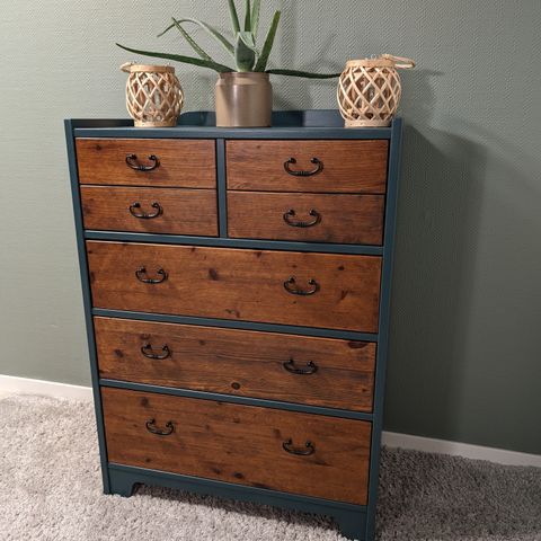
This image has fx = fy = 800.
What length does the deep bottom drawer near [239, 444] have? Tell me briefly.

About 2.3ft.

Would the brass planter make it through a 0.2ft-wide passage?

No

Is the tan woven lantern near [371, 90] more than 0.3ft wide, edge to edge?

Yes

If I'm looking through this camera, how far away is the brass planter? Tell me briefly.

Approximately 6.6ft.

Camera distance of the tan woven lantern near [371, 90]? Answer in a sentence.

I'd estimate 6.3ft.

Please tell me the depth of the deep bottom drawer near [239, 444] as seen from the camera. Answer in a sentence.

The camera is 6.9ft from the deep bottom drawer near [239, 444].

